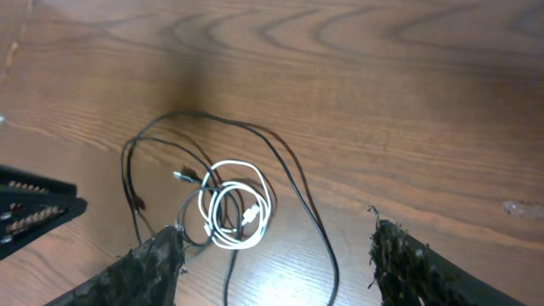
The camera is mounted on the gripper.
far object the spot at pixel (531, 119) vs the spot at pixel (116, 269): spot at pixel (531, 119)
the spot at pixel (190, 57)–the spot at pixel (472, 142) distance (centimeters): 44.7
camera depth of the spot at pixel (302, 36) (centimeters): 42.3
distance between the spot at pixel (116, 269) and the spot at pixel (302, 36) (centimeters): 42.1
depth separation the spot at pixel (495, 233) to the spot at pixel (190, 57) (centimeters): 20.2
